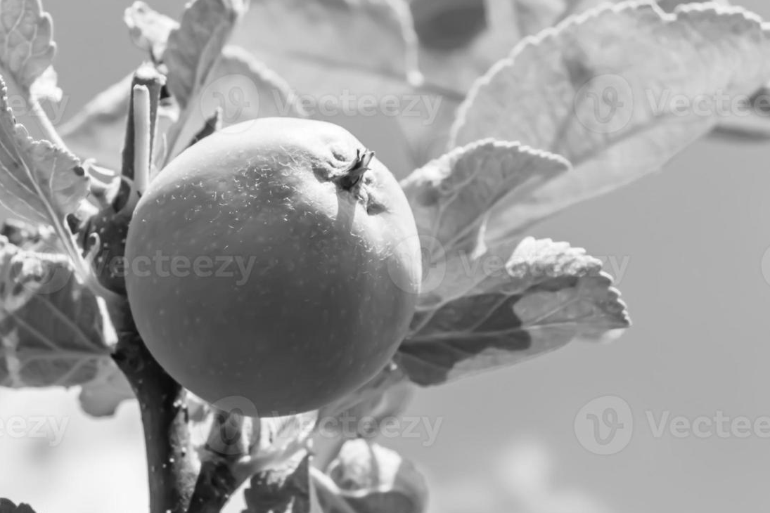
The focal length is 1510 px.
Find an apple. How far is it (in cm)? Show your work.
Position in the image: (273, 267)
Edges: (183, 384), (364, 147)
Size in pixels = sqrt((364 - 183)^2 + (384 - 147)^2) = 298 px
Actual size ≈ 5.9 cm
Depth = focal length * actual size / size in pixels = 1510 * 5.9 / 298 = 29.9 cm
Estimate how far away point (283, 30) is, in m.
0.485
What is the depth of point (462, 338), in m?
0.346
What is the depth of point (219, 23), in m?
0.346
